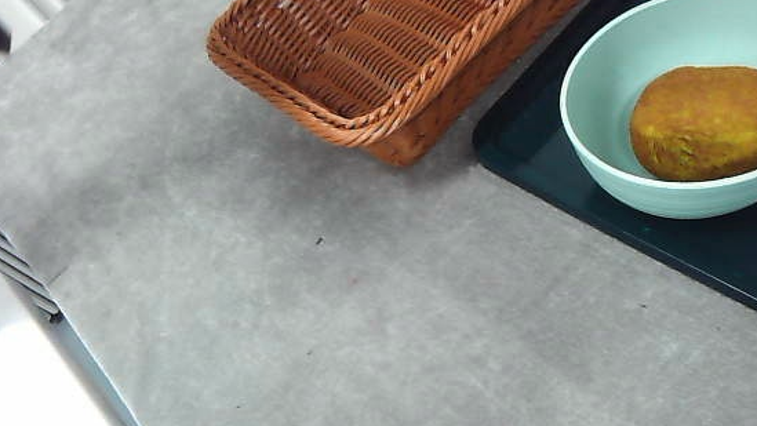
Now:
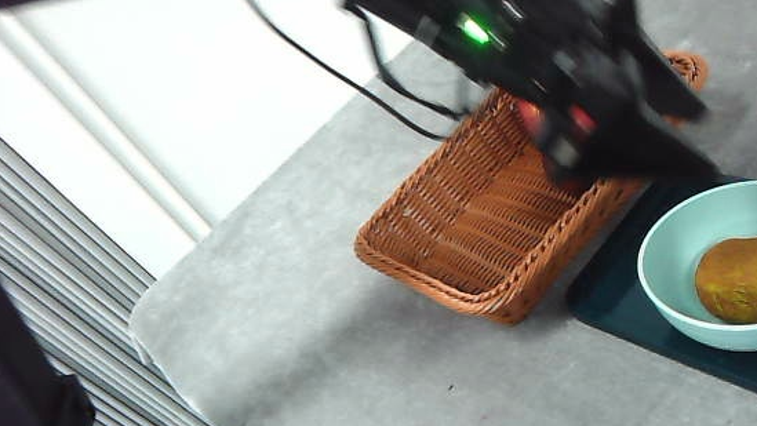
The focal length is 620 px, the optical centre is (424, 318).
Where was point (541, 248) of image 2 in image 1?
[441, 61]
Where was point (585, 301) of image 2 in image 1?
[494, 141]
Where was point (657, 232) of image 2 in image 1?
[590, 51]
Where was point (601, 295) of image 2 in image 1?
[516, 136]
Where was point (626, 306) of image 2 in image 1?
[547, 155]
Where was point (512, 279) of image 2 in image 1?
[398, 100]
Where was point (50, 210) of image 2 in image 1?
out of view
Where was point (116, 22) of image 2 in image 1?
out of view
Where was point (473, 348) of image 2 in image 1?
[352, 193]
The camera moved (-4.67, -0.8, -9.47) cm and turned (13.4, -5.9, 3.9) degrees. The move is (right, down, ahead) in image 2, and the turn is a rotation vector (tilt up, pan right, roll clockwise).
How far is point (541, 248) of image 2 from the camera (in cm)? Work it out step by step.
In image 1: (441, 61)
Lens distortion: small
With the camera's turn undone = (441, 61) rotated by (-13.4, 5.9, -3.9) degrees = (491, 215)
Disparity in x = 491 - 541 = -50 px
Pixels from centre = 491 - 424 = 67 px
Depth = (focal length * move right - pixels from centre * move ahead) / disparity = (620 * (-4.67) - 67 * (-9.47)) / (-50) = (-2895.4 - (-634.49)) / (-50) = -2260.91 / (-50) = 45.2 cm
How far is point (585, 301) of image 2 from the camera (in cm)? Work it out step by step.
In image 1: (494, 141)
Lens distortion: small
With the camera's turn undone = (494, 141) rotated by (-13.4, 5.9, -3.9) degrees = (549, 283)
Disparity in x = 549 - 585 = -36 px
Pixels from centre = 549 - 424 = 125 px
Depth = (focal length * move right - pixels from centre * move ahead) / disparity = (620 * (-4.67) - 125 * (-9.47)) / (-36) = (-2895.4 - (-1183.75)) / (-36) = -1711.65 / (-36) = 47.5 cm
